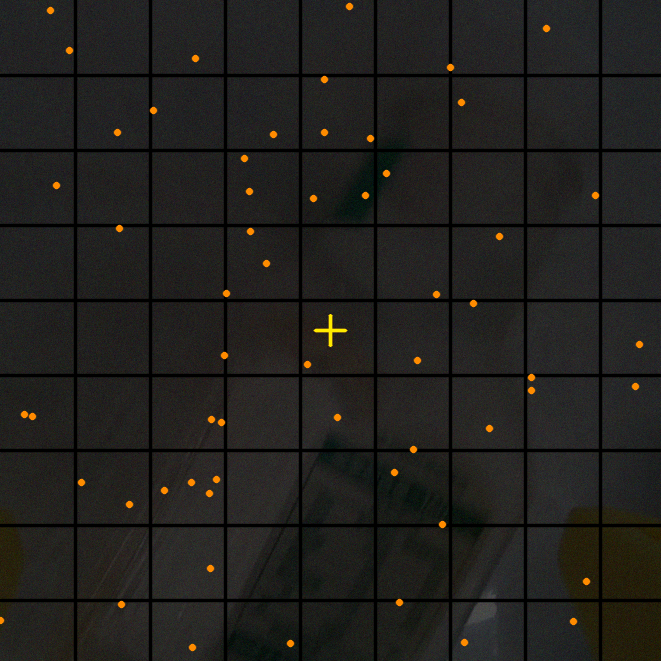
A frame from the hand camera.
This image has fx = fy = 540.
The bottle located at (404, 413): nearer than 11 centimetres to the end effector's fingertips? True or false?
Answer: True.
